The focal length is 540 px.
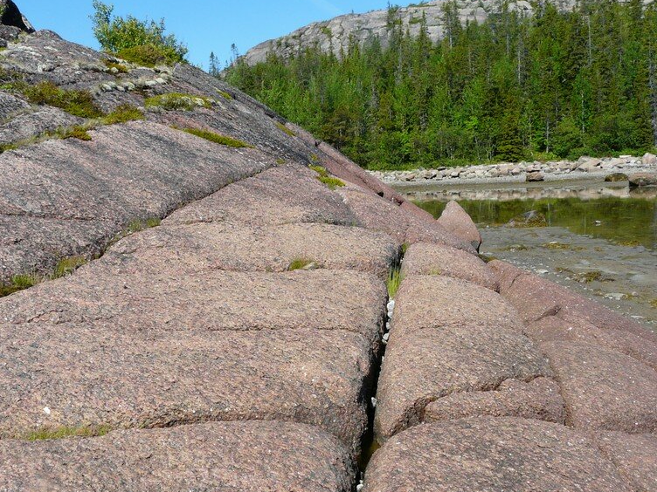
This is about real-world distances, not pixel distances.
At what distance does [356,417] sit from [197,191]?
252 inches

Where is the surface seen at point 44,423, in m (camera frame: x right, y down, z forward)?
(-2.27, 1.43, 4.20)

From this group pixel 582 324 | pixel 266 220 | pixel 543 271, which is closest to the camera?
pixel 582 324

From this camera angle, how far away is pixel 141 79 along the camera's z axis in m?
15.6

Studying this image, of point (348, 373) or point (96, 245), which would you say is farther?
point (96, 245)

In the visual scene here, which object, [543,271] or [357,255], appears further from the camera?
[543,271]

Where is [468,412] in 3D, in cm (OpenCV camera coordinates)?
(133, 159, 505)

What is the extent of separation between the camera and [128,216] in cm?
855

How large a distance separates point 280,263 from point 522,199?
46.9 meters

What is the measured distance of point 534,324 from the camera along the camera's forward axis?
25.7 feet

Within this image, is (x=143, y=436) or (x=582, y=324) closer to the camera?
(x=143, y=436)

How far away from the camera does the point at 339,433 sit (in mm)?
4879

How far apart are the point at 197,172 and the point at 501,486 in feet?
27.9

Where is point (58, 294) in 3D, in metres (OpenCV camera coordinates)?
(-3.18, 0.57, 6.25)

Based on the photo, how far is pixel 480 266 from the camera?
9302 millimetres

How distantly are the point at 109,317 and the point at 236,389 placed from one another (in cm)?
198

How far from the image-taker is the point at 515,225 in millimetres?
32733

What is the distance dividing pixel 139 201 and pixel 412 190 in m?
68.8

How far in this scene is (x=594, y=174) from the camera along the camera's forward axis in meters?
72.6

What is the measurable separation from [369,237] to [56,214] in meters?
4.93

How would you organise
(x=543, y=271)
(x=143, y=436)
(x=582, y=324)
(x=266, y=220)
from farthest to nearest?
(x=543, y=271), (x=266, y=220), (x=582, y=324), (x=143, y=436)

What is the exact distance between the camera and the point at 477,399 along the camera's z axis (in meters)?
5.17

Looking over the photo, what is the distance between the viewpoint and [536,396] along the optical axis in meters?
5.40
